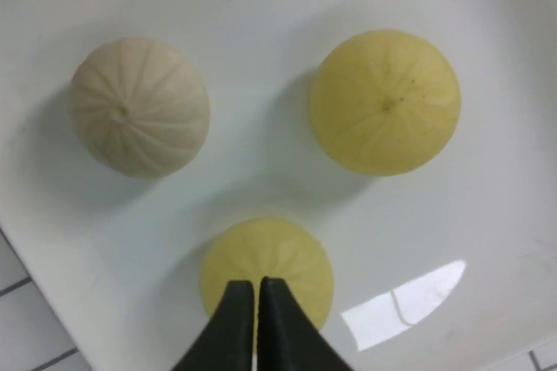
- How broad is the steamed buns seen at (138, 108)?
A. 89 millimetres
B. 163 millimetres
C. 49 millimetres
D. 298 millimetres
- C
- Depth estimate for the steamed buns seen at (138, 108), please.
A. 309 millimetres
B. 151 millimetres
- B
